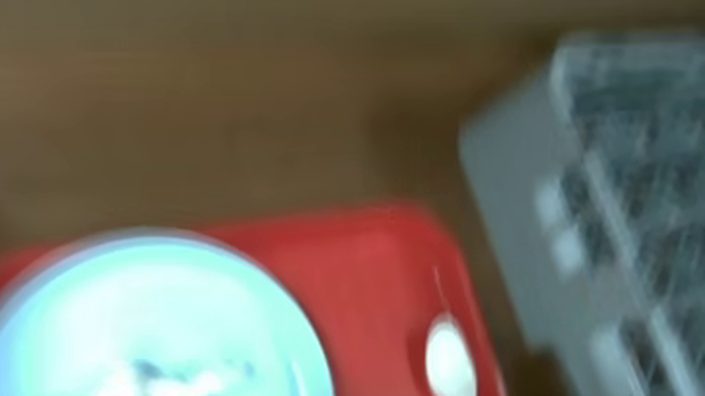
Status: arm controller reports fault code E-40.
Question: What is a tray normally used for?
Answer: Carrying or holding items

Question: Find the distance between the plate near <199, 299> and point <272, 37>. (Unit: centimeters) Number only.
Answer: 19.3

Question: In this image, which is closer: the plate near <199, 299> or point <379, 132>?
Answer: plate near <199, 299>

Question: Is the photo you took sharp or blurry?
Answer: Blurry

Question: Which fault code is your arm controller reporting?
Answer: The arm controller is reporting fault code E-40.

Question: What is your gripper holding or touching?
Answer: No gripper can be seen in this view, so I can't tell whether it is holding or touching anything.

